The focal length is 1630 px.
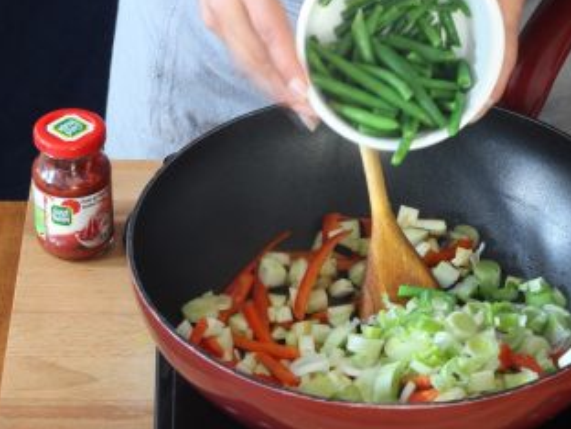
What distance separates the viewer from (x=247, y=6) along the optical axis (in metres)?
1.32

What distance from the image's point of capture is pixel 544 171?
1482mm

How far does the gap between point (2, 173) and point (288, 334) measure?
1.34 metres

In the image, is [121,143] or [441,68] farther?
[121,143]

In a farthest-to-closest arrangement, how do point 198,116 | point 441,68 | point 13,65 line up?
point 13,65 → point 198,116 → point 441,68

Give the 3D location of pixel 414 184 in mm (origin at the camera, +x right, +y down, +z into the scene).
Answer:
(124, -29, 1563)

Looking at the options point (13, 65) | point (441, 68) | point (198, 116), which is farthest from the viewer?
point (13, 65)

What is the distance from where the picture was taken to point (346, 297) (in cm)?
148

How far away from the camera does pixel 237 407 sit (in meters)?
1.25

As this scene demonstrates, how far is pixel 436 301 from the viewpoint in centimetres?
139

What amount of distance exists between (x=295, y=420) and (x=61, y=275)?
1.42ft

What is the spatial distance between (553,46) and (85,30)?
1.25 meters

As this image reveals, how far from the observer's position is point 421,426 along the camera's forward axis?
1191mm

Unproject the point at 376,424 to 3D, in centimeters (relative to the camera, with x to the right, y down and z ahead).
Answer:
(7, 15, 119)

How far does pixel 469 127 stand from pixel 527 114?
57 mm

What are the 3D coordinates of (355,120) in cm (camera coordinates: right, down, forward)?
(6, -7, 129)

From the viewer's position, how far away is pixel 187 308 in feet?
4.72

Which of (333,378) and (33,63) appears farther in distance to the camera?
(33,63)

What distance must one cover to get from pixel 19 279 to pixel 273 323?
289 millimetres

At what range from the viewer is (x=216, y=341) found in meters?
1.37

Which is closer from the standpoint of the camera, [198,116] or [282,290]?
[282,290]

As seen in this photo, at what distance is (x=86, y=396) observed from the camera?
1445 millimetres

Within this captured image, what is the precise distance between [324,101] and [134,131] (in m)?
0.65
